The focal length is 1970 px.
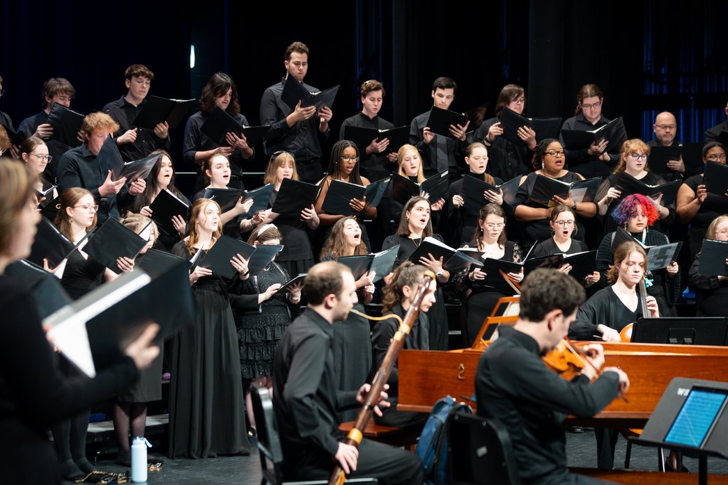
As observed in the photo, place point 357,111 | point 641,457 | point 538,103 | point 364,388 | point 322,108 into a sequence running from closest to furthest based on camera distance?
point 364,388
point 641,457
point 322,108
point 538,103
point 357,111

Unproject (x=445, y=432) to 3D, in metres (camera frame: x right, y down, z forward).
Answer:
(0.30, 0.70, 7.26)

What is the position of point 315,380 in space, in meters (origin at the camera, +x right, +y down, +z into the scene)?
(-0.18, 0.51, 7.27)

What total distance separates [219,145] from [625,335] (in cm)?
468

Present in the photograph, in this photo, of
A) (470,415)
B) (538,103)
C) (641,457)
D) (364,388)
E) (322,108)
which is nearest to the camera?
(470,415)

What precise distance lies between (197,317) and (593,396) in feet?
19.8

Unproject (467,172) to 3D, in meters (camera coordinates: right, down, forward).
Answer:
(0.83, -0.56, 15.77)

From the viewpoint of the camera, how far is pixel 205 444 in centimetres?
1203

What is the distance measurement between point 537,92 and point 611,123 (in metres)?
3.84

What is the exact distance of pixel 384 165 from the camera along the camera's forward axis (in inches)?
619

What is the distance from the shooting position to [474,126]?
50.6ft

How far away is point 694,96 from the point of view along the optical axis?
21.8m

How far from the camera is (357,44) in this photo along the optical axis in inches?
911

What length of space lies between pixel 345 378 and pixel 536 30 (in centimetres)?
865

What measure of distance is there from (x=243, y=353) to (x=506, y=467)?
22.2ft

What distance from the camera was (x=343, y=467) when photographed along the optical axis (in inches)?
286

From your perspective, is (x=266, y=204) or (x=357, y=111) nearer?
(x=266, y=204)

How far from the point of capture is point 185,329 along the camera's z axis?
12047 mm

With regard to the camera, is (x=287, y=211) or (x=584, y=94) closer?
(x=287, y=211)

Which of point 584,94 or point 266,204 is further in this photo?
point 584,94

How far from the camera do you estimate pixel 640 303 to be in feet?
37.5

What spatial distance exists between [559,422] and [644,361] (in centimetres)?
197

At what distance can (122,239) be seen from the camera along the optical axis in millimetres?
10556
